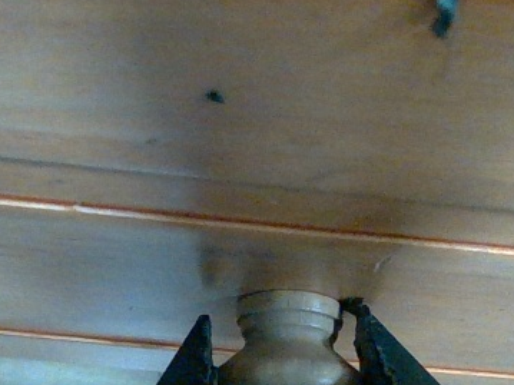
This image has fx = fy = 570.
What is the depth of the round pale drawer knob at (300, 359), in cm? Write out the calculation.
Actual size ≈ 1.9 cm
Opposite edges: (228, 359), (345, 359)
Size in pixels = 345 - 228 = 117 px
Depth = focal length · actual size / size in pixels = 570 · 1.9 / 117 = 9.3 cm
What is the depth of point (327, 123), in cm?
5.8
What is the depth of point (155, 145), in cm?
6.1
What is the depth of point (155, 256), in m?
0.08
